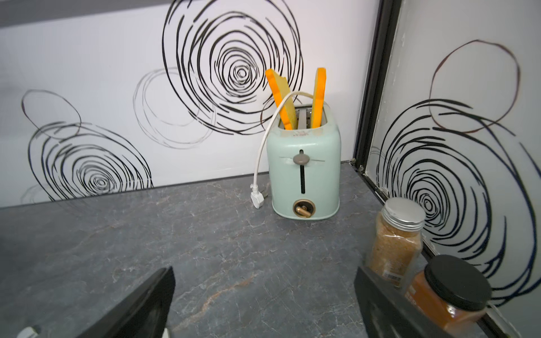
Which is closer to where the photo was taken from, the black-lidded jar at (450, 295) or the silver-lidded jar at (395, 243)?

The black-lidded jar.

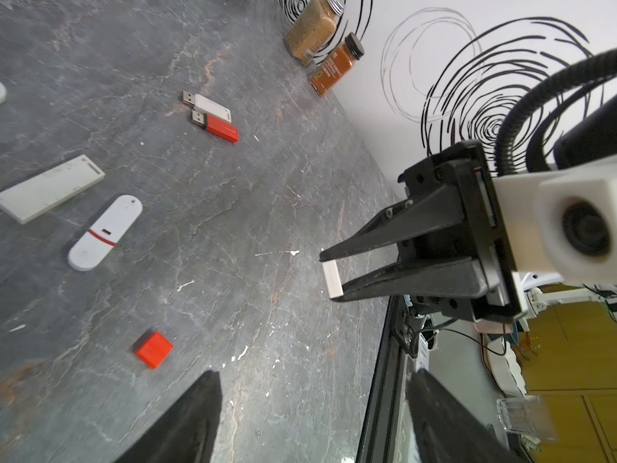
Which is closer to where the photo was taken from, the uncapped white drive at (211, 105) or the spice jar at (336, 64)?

The uncapped white drive.

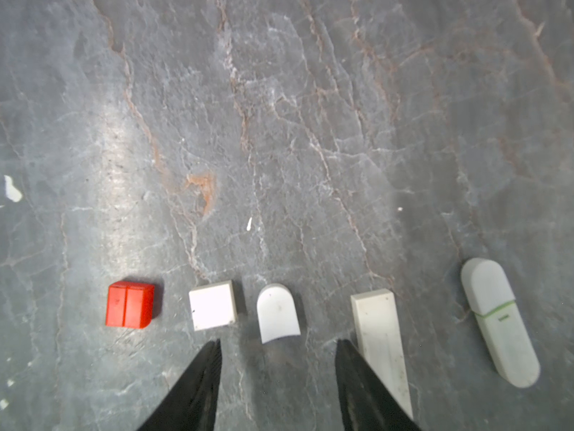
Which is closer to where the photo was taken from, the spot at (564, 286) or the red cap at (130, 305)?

The red cap at (130, 305).

